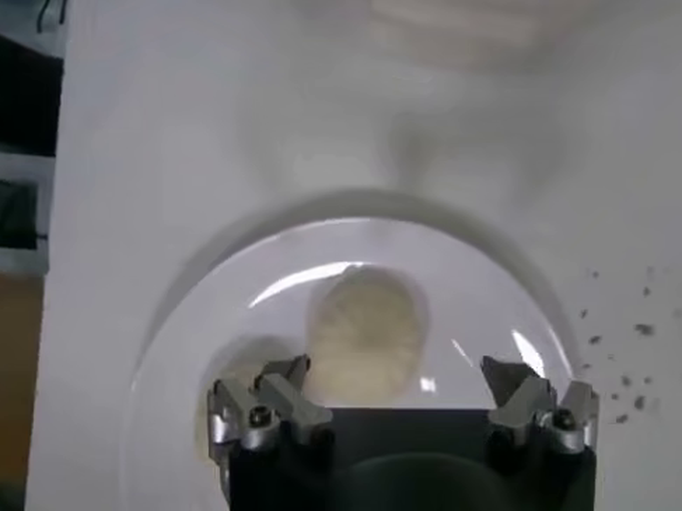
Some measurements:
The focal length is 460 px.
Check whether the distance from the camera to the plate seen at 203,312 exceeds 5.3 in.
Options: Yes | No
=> Yes
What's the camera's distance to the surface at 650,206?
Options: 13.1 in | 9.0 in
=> 13.1 in
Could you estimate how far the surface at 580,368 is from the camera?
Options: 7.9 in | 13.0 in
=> 13.0 in
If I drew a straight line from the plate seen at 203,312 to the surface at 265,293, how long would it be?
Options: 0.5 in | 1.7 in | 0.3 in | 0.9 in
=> 1.7 in
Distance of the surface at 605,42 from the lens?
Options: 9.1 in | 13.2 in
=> 13.2 in
